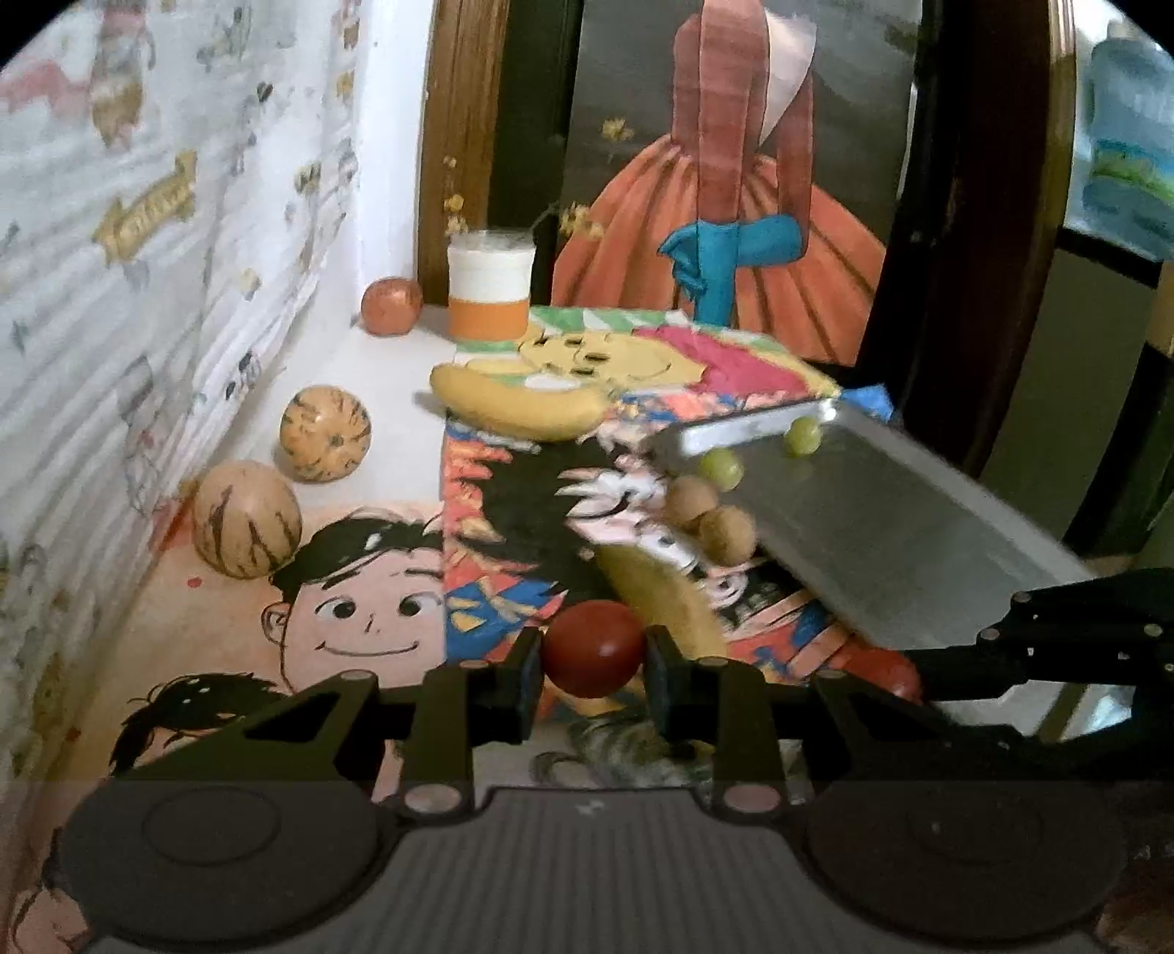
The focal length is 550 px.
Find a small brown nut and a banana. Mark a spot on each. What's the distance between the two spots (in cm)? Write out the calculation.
Small brown nut: pixel (727, 534), depth ~ 24.9 cm
Banana: pixel (491, 405), depth ~ 33.3 cm
Difference across the image ~ 14.7 cm
Depth difference = 33.3 - 24.9 = 8.4 cm
Distance = sqrt(difference across the image**2 + depth difference**2) = sqrt(14.7**2 + 8.4**2) = 16.9 cm
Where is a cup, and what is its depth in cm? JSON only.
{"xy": [491, 263], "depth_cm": 44.8}
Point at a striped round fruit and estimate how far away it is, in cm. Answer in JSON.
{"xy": [246, 514], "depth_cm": 18.9}
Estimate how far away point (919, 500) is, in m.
0.32
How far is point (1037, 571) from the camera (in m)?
0.26
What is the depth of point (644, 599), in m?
0.20
